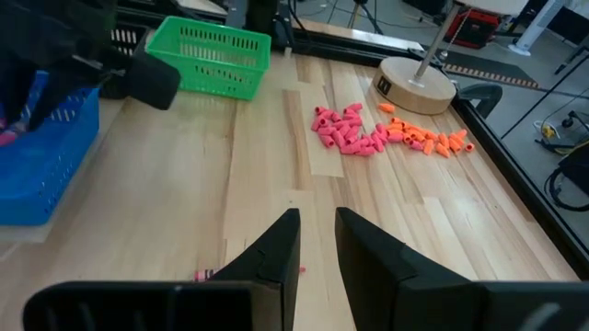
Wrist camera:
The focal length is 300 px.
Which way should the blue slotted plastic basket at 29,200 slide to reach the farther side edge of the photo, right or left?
right
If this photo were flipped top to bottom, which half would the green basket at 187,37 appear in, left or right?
left
